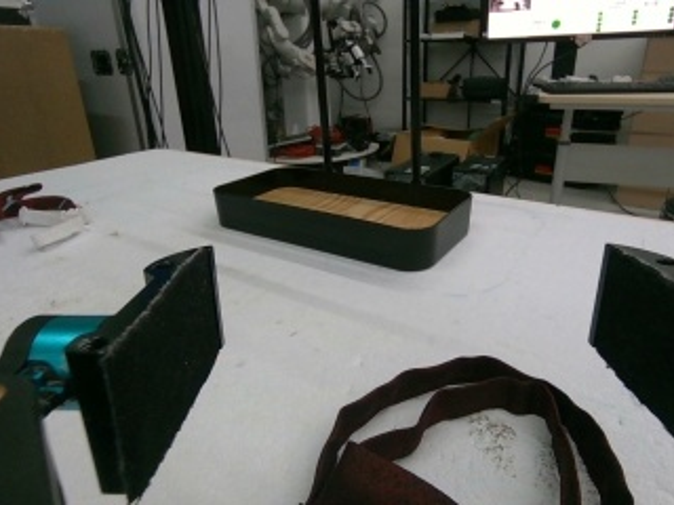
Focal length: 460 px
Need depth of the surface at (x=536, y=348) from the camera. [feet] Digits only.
0.7
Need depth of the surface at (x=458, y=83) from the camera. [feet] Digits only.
9.6
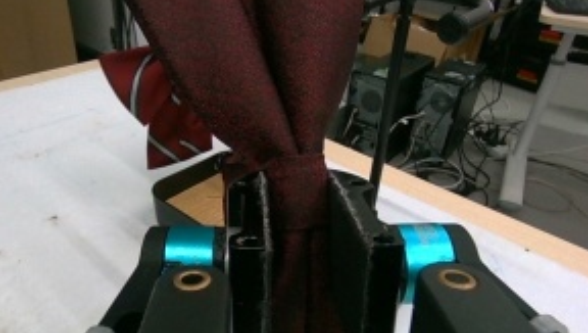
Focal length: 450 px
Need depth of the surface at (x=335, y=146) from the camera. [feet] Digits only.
1.7
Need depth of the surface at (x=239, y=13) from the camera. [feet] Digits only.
0.3
